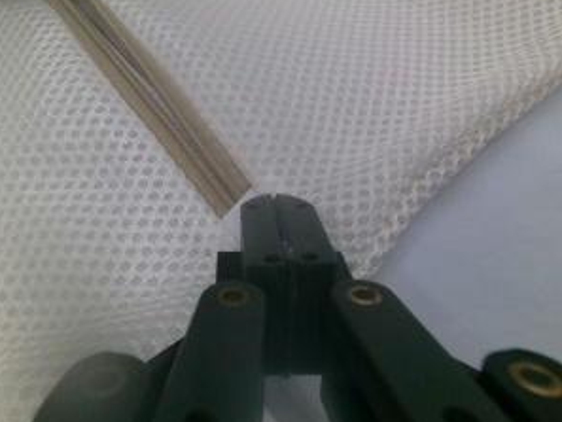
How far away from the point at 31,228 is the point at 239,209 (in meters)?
0.050

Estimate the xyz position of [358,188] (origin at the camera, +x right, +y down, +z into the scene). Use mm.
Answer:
(19, -6, 103)

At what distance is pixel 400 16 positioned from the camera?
0.162 meters

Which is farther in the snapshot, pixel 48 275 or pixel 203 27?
pixel 203 27

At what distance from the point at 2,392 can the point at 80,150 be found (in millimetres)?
59

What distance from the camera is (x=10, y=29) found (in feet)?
0.461

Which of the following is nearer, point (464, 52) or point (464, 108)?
point (464, 108)

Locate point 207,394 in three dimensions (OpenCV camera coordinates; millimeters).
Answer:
(-9, 22, 49)

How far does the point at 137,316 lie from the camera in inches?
3.45

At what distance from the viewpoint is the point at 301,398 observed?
89mm

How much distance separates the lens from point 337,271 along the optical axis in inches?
3.10

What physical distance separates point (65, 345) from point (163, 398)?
4.8cm

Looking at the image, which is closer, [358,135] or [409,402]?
[409,402]

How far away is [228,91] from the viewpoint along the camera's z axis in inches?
4.85

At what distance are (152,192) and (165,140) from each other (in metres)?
0.019

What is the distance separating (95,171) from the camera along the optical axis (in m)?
0.102

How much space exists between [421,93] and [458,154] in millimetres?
32

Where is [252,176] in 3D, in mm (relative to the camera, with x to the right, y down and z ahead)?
(-8, -9, 108)

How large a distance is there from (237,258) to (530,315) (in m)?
0.083

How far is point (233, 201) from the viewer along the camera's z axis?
4.02 inches

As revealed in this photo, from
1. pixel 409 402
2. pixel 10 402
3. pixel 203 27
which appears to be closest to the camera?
pixel 409 402

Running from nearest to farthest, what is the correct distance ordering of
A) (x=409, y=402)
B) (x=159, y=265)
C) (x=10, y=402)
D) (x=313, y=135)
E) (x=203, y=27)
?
(x=409, y=402) → (x=10, y=402) → (x=159, y=265) → (x=313, y=135) → (x=203, y=27)

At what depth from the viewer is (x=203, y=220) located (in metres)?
0.098
